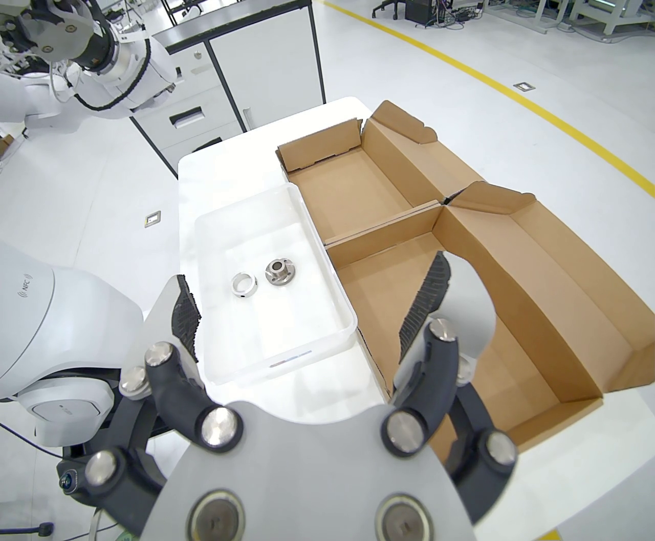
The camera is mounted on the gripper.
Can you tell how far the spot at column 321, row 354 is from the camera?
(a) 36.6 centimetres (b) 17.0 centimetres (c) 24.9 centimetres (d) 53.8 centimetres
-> (a) 36.6 centimetres
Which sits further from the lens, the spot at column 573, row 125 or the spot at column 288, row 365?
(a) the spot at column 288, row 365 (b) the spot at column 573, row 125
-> (b) the spot at column 573, row 125
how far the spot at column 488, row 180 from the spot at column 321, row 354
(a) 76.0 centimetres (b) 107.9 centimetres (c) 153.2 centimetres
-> (c) 153.2 centimetres
